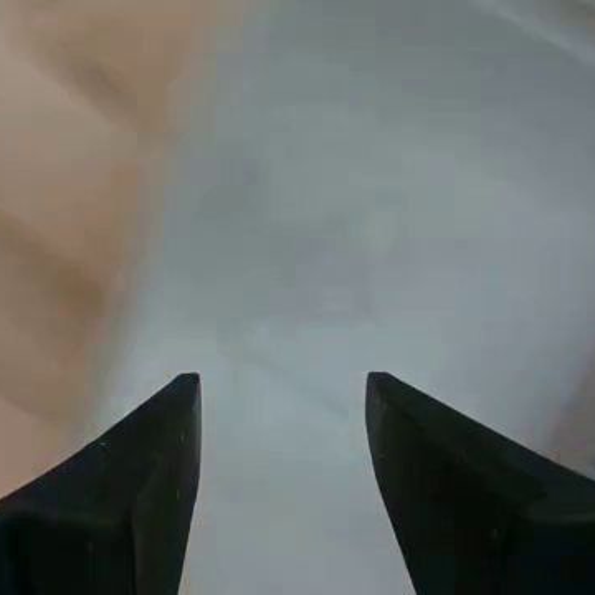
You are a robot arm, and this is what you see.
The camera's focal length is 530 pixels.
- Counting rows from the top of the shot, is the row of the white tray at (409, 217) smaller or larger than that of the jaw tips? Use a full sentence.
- The row number is smaller for the white tray at (409, 217).
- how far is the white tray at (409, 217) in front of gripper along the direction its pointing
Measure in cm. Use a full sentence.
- The forward offset of the white tray at (409, 217) from the gripper's fingertips along the gripper's axis is 6.2 cm.
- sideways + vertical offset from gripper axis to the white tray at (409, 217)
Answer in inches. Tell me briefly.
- Move 1.6 in to the right and 0.9 in up.
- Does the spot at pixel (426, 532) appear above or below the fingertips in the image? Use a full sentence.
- The spot at pixel (426, 532) appears below the fingertips in the image.
